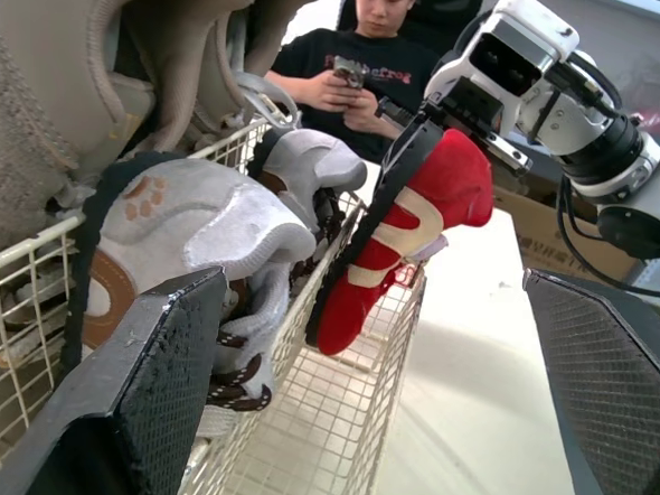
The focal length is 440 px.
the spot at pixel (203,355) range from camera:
89 mm
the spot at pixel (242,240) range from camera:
135 mm
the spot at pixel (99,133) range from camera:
148 mm
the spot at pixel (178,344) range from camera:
74 mm
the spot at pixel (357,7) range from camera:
1162 mm
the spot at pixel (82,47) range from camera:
125 mm
